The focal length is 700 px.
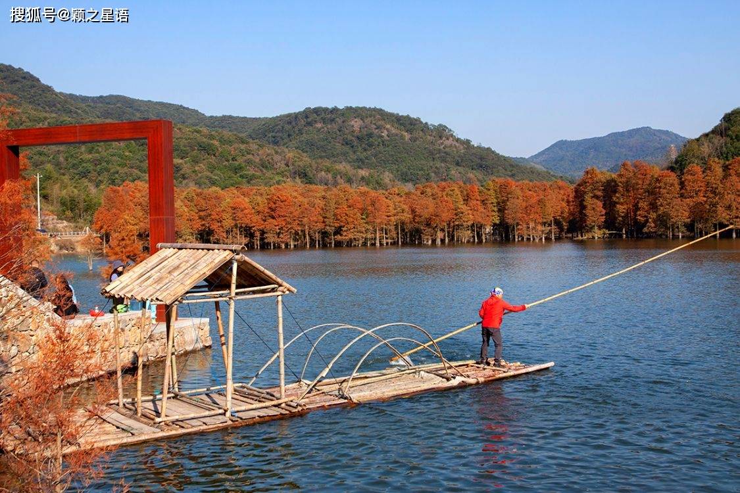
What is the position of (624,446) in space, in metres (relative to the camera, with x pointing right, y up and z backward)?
(4.97, -3.90, -13.76)

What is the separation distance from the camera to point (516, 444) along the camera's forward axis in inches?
552

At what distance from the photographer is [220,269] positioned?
16.1 metres

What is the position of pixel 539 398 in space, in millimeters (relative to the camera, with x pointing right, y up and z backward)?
(4092, -3686, -17047)

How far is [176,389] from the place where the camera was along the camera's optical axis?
663 inches

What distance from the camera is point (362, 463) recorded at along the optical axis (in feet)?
43.0

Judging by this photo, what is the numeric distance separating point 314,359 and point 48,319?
825cm

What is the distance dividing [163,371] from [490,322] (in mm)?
9618

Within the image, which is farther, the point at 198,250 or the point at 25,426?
the point at 198,250

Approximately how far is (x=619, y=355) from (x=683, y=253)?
50948 millimetres

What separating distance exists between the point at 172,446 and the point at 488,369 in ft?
29.6

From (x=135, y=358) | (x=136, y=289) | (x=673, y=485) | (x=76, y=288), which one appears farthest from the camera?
(x=76, y=288)

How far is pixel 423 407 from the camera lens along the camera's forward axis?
16547 mm

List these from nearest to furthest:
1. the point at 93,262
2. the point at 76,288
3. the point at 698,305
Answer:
the point at 698,305 < the point at 76,288 < the point at 93,262

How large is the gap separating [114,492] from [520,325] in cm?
2050

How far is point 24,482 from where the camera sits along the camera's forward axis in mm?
10250

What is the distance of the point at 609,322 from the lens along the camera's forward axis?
93.8ft

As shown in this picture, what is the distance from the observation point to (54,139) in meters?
23.6

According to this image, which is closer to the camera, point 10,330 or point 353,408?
point 10,330

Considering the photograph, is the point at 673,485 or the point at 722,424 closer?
the point at 673,485

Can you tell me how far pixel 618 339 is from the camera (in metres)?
24.7

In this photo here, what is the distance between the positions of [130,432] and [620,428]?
998 cm

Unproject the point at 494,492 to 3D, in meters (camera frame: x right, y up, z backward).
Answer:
(2.09, -4.13, -11.80)
